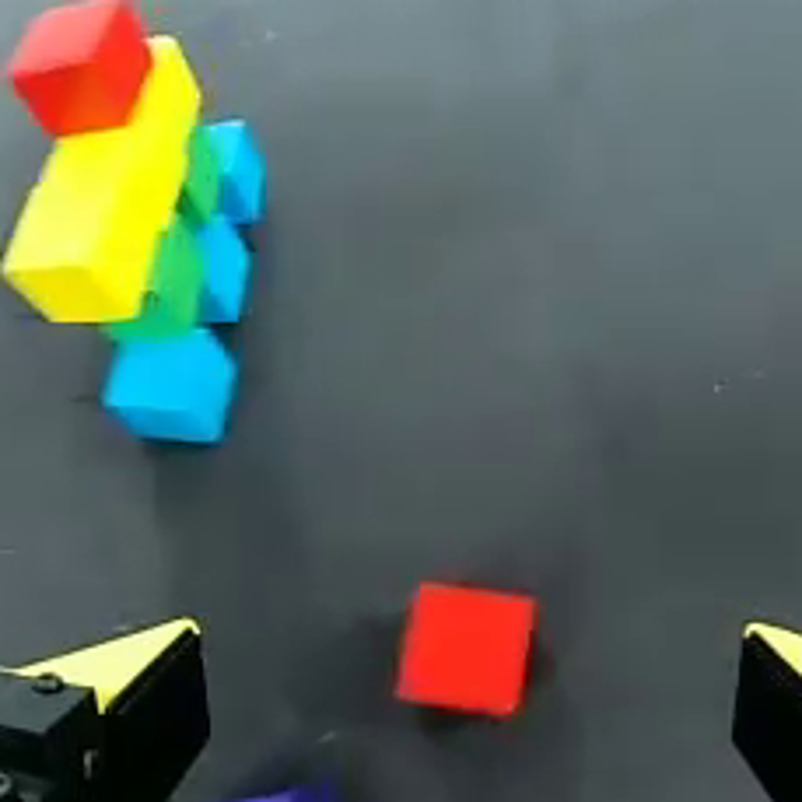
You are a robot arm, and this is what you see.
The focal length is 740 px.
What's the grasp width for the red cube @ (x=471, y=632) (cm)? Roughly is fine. 3 cm.
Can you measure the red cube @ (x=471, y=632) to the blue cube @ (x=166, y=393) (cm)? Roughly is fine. 12 cm.
